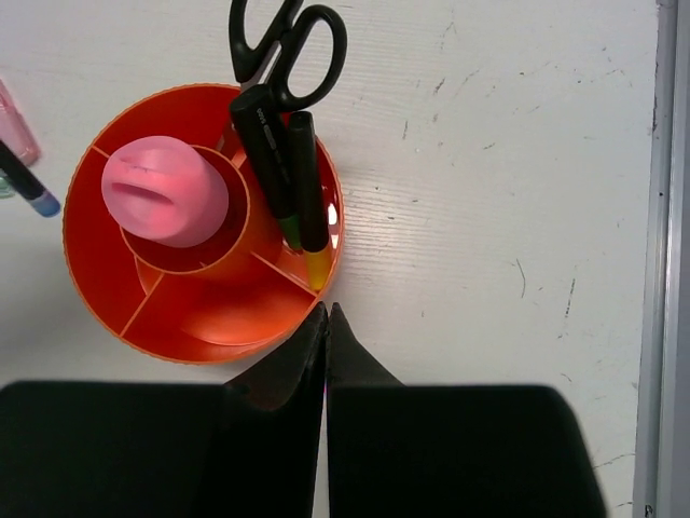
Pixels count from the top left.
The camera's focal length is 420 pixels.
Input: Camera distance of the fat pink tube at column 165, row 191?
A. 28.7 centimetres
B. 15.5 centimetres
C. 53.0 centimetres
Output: B
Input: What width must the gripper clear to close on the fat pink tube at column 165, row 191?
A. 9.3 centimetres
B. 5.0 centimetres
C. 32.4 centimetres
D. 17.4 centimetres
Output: B
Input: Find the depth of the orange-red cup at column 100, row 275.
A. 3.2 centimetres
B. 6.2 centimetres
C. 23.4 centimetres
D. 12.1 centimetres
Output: C
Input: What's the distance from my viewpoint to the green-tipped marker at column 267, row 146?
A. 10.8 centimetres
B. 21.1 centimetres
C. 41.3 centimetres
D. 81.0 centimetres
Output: B
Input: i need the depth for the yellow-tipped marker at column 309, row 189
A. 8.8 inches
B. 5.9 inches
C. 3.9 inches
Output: A
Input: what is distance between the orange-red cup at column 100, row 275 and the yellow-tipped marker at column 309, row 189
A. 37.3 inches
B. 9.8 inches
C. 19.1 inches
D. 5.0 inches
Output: D
